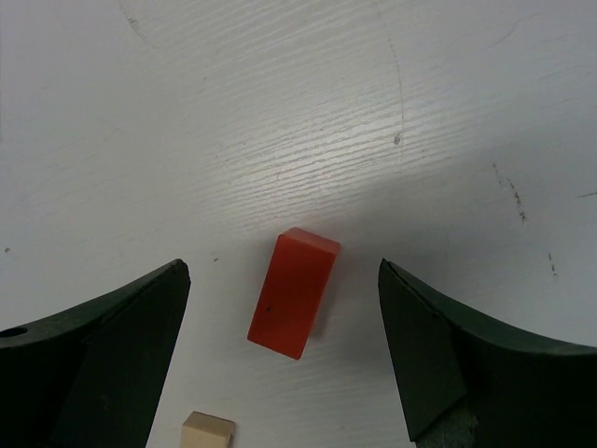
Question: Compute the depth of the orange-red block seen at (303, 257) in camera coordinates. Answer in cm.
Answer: Approx. 18.0 cm.

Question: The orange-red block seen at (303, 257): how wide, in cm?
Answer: Approx. 3.0 cm.

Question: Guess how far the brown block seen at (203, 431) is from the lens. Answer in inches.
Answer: Approx. 8.7 in.

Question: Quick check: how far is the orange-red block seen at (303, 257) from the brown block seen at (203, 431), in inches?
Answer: Approx. 5.2 in.

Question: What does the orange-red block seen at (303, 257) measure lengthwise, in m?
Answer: Approx. 0.063 m.

